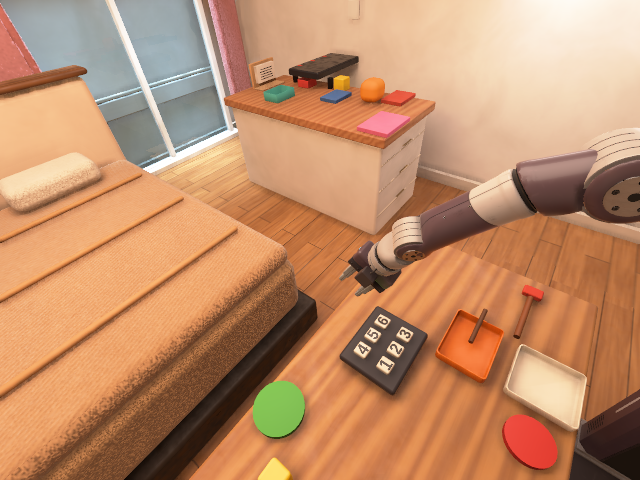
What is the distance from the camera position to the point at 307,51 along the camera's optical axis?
2830mm

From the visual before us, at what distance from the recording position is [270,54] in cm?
311.6

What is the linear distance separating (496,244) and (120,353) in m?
2.196

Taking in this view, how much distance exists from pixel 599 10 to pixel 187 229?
240.6cm

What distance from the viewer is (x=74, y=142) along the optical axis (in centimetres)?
204.5

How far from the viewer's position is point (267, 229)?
2.358m

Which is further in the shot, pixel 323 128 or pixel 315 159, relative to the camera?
pixel 315 159

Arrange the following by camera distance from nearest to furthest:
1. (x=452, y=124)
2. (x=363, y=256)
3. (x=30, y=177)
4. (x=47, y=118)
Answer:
(x=363, y=256) < (x=30, y=177) < (x=47, y=118) < (x=452, y=124)

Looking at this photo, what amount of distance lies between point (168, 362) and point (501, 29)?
2.523 metres

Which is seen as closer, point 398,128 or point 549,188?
point 549,188

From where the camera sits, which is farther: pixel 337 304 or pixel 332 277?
pixel 332 277

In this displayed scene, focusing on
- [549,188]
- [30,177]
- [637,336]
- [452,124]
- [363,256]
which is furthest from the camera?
[452,124]

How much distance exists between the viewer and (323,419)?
69.3 centimetres

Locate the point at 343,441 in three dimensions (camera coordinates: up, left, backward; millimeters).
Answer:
(-434, -51, -660)

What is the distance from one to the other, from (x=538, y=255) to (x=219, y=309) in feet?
6.590

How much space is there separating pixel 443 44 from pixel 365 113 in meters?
0.800

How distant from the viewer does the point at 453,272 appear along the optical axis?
3.229 feet

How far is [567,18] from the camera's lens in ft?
5.559

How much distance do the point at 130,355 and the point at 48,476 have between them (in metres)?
0.347

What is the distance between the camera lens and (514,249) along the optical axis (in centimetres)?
206.2

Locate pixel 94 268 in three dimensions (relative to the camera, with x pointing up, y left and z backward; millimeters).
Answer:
(-124, 978, -1329)

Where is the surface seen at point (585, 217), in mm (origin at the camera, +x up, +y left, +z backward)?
(157, -1853, -2140)

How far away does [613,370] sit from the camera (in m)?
1.455
